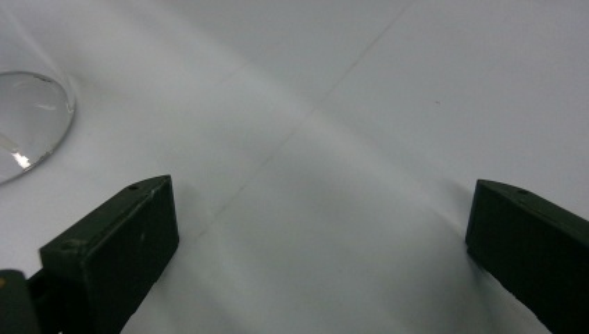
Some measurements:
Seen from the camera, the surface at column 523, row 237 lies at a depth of 6.8 cm.
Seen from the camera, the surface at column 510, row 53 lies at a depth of 13.8 cm.
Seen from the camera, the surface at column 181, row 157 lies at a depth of 10.8 cm.
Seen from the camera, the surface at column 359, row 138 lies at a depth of 11.4 cm.
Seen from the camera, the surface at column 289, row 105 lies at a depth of 12.0 cm.
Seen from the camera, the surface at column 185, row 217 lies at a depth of 9.8 cm.
